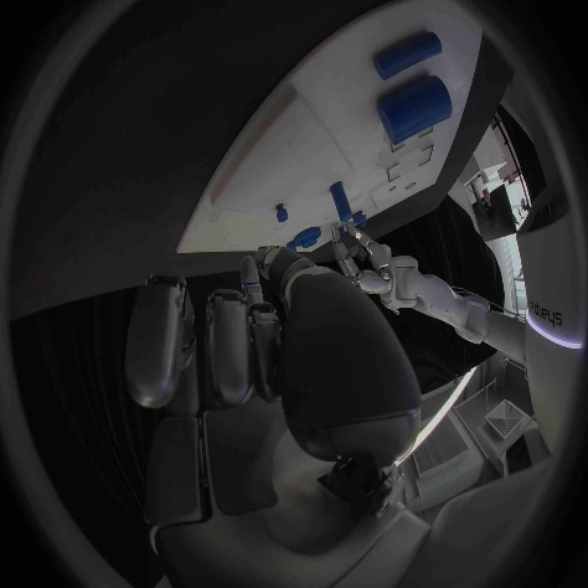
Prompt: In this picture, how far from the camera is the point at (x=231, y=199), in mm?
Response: 134 mm

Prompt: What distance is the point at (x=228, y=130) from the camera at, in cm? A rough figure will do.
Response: 9 cm

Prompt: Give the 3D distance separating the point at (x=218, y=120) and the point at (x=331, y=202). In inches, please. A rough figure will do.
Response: 7 in

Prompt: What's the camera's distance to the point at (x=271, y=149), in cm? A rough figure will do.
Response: 10 cm

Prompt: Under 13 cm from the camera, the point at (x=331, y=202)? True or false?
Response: false

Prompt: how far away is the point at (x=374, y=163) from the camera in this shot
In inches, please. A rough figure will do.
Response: 7 in

